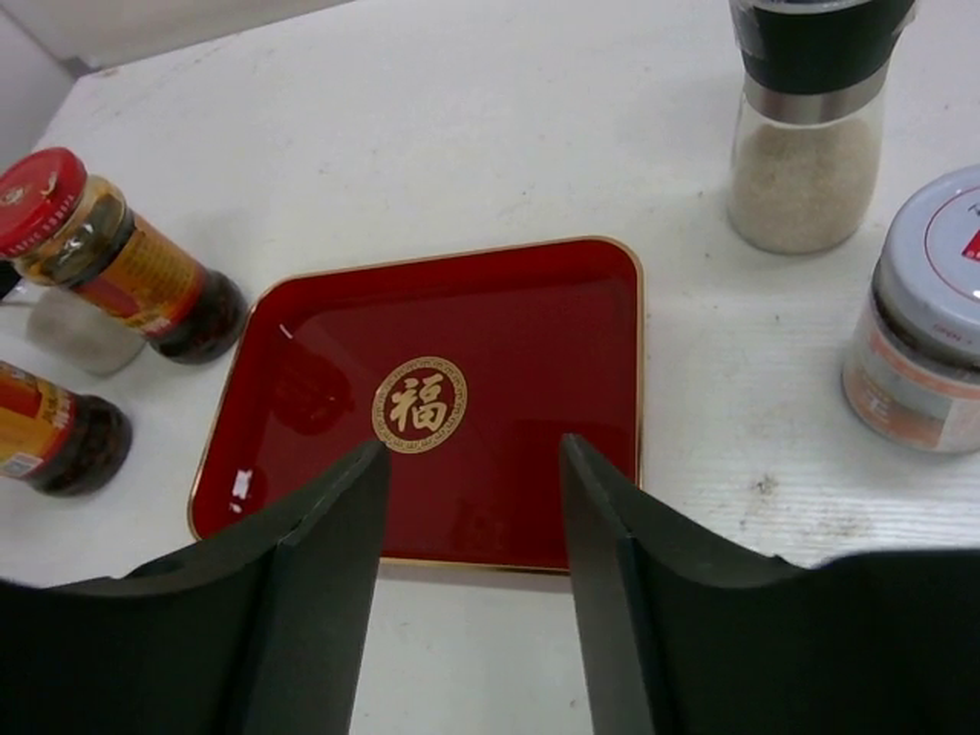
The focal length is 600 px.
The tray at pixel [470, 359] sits 17 centimeters from the gripper's fingertips.
